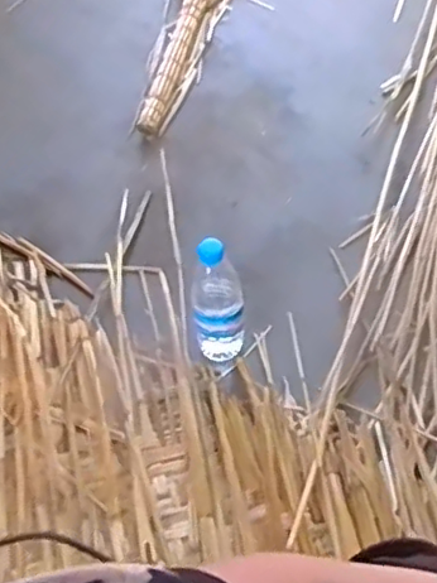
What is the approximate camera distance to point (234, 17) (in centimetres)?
158.5

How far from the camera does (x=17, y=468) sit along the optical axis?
0.93 metres

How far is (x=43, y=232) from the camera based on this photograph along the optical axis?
4.044 ft

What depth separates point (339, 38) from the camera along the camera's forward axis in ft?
5.09

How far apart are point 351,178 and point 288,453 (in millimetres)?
550

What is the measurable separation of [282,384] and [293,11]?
95.7 cm

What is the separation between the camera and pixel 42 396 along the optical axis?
0.99 m

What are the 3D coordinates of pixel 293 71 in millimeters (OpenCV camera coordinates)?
(155, -454, 1506)

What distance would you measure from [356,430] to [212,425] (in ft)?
0.61

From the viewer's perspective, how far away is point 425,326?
3.429 feet

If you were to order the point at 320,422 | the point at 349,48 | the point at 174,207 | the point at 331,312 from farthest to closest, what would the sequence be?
1. the point at 349,48
2. the point at 174,207
3. the point at 331,312
4. the point at 320,422

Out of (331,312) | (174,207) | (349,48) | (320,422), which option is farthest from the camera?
(349,48)

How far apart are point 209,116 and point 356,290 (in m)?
0.50

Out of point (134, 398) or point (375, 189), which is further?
point (375, 189)

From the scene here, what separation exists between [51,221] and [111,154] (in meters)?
0.17

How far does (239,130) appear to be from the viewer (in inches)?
54.14

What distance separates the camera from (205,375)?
3.329ft

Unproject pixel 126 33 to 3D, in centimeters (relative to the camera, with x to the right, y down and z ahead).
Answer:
(-18.9, -53.2, 150.5)

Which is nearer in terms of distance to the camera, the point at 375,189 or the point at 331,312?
the point at 331,312

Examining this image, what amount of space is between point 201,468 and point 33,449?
0.22m

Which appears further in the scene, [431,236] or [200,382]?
[431,236]

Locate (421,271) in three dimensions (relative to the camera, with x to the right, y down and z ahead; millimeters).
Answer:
(306, -29, 1100)

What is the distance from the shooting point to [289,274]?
1.13 metres
